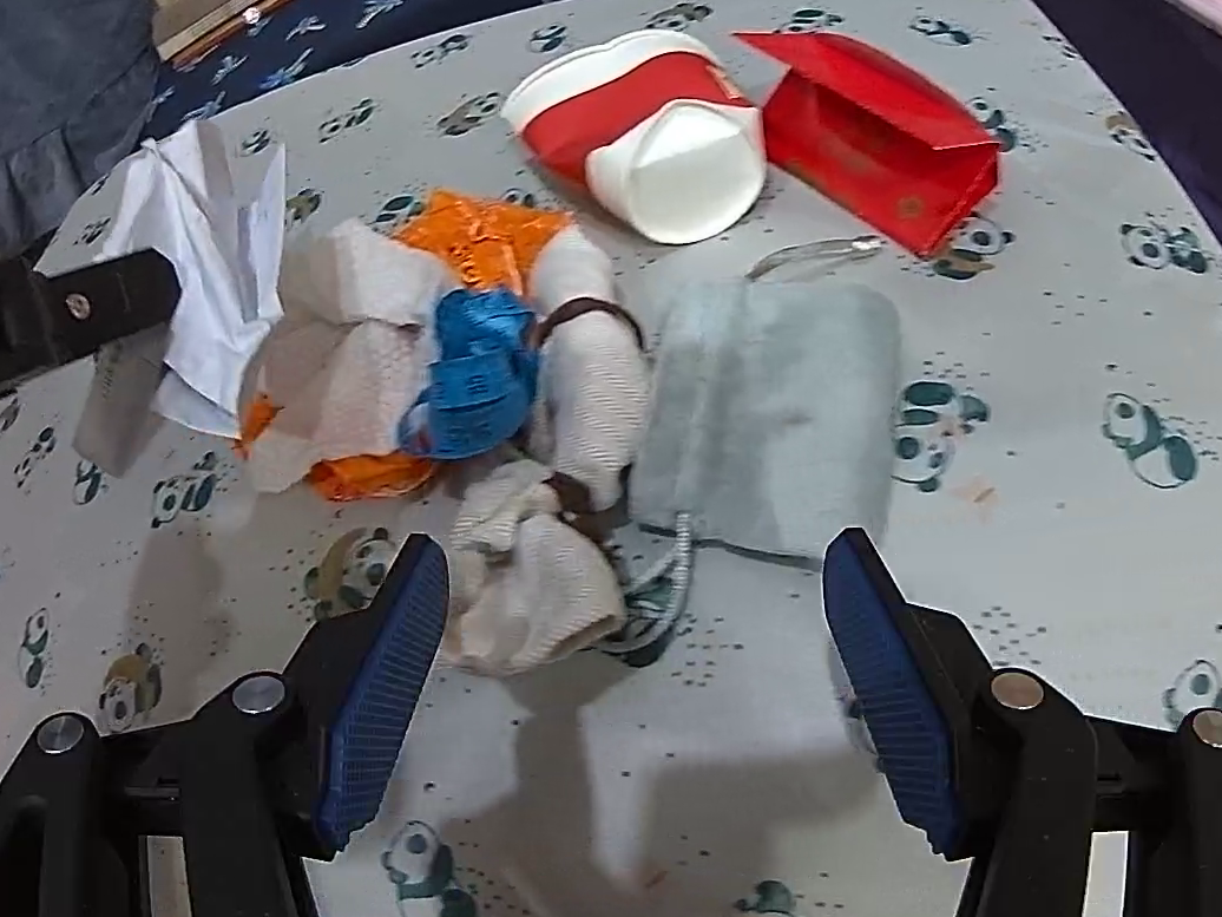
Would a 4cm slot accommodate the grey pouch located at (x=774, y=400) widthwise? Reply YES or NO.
NO
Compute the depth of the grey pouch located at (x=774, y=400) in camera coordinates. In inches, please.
7.2
